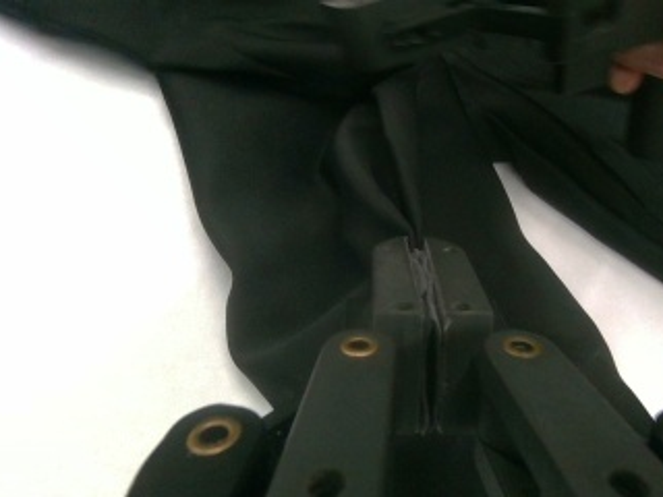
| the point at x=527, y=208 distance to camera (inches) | 8 |
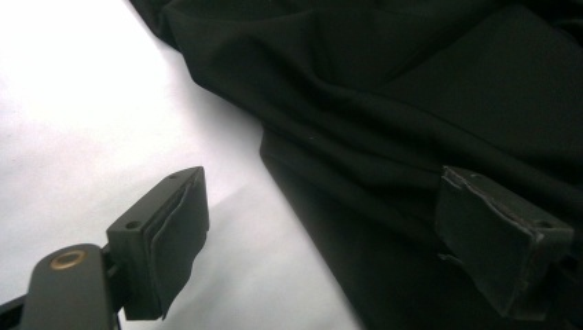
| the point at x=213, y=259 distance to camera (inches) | 4 |
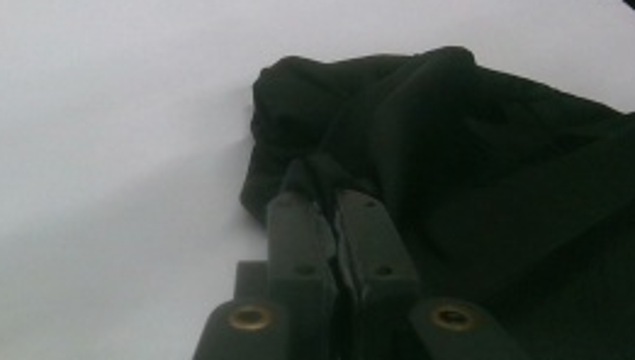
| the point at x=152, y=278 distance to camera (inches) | 8 |
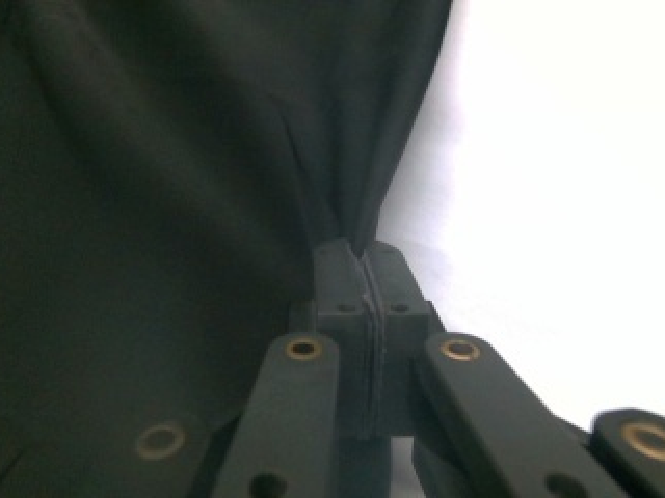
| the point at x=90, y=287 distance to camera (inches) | 6 |
